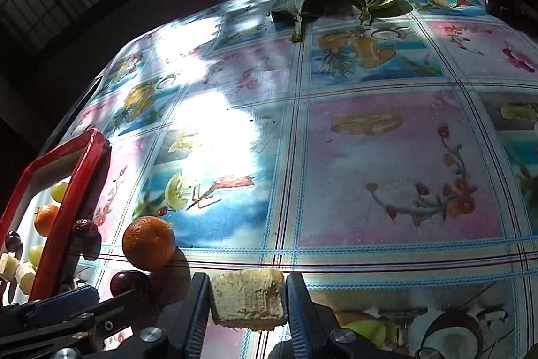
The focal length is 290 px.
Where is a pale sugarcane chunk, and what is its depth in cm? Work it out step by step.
Location: (248, 299)
Endpoints: (246, 268), (250, 330)
Apparent span = sqrt((250 - 246)^2 + (330 - 268)^2) = 62 px
Actual span: about 2.5 cm
Depth = focal length * actual span / apparent span = 290 * 2.5 / 62 = 11.7 cm
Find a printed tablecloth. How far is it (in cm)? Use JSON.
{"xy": [390, 163], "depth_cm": 16.4}
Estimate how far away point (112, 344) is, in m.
0.17
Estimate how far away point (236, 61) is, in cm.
31.3
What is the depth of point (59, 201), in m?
0.29
